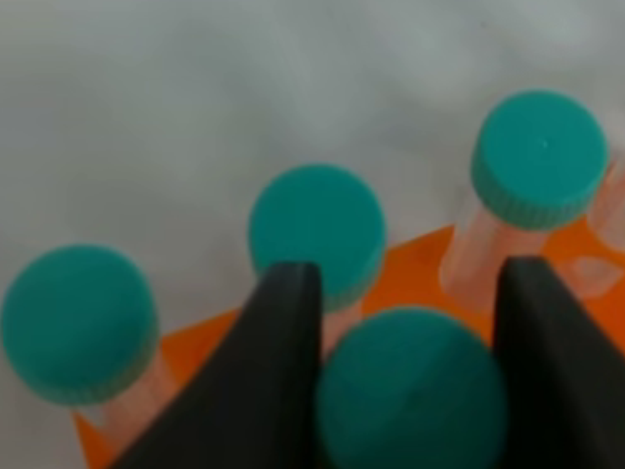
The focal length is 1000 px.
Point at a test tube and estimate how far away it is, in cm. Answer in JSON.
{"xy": [408, 401], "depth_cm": 10.1}
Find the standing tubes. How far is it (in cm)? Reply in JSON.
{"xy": [539, 164], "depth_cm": 17.8}
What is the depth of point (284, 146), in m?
0.315
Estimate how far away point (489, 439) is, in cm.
10.0
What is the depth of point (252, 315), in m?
0.105
